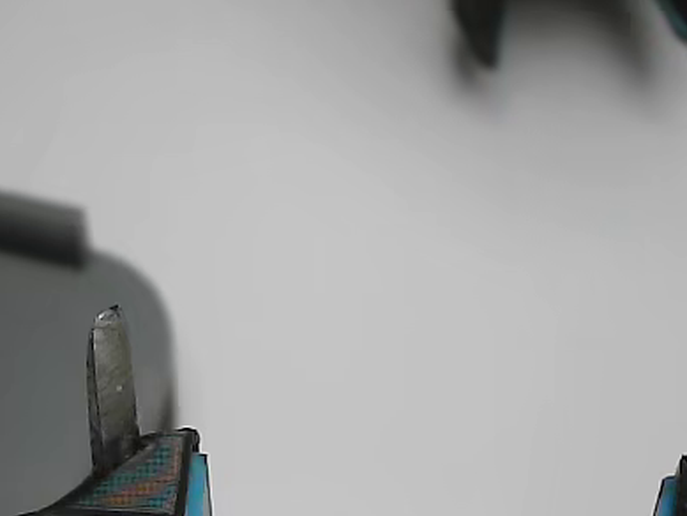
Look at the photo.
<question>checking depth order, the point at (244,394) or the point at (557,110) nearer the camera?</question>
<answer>the point at (244,394)</answer>
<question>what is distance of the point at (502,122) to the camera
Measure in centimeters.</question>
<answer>44.5 cm</answer>
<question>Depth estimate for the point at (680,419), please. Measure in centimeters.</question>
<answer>39.0 cm</answer>
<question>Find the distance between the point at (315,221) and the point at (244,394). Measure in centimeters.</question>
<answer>6.9 cm</answer>
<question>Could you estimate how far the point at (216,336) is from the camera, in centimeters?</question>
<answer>39.2 cm</answer>
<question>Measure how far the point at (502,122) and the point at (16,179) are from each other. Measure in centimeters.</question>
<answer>17.7 cm</answer>
